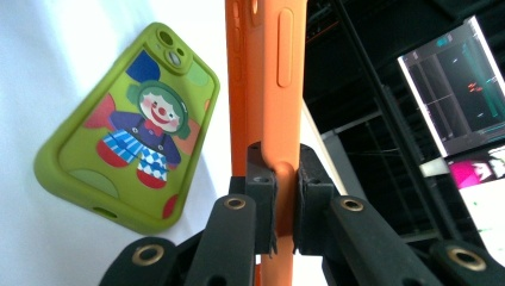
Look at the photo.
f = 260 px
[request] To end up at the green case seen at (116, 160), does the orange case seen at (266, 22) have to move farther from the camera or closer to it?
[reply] Farther.
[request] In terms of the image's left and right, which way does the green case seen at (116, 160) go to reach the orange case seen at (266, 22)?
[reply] Right.
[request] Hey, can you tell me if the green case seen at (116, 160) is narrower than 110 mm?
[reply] Yes.
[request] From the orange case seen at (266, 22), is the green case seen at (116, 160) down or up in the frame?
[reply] Down.
